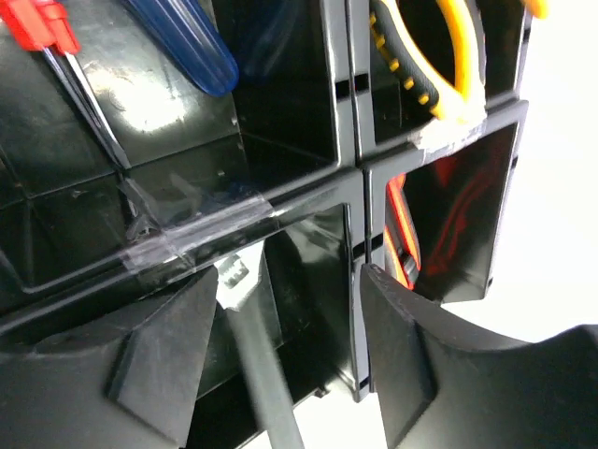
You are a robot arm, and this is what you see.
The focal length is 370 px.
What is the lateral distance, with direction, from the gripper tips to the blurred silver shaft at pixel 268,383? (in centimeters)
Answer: Left 1.3 cm
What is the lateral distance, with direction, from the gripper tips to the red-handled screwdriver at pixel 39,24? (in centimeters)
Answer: Left 7.5 cm
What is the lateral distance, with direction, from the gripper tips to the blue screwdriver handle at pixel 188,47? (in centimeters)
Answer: Left 3.9 cm
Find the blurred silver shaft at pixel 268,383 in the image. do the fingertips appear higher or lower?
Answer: Higher
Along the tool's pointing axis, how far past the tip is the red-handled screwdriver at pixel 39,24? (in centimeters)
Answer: 3.8 cm
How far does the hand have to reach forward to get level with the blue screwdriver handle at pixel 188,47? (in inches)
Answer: 2.5 in
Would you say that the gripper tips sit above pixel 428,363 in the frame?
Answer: Yes
